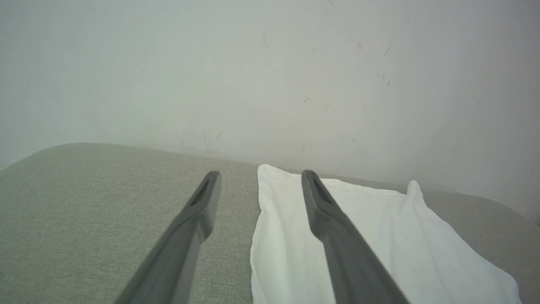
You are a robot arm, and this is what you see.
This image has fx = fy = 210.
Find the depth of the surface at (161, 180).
32.9 cm

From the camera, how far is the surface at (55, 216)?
23.2 cm

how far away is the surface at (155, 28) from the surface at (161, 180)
31.9 cm

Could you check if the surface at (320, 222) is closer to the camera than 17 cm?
yes

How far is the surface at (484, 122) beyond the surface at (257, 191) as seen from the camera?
18.8 cm

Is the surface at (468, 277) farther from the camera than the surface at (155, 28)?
no

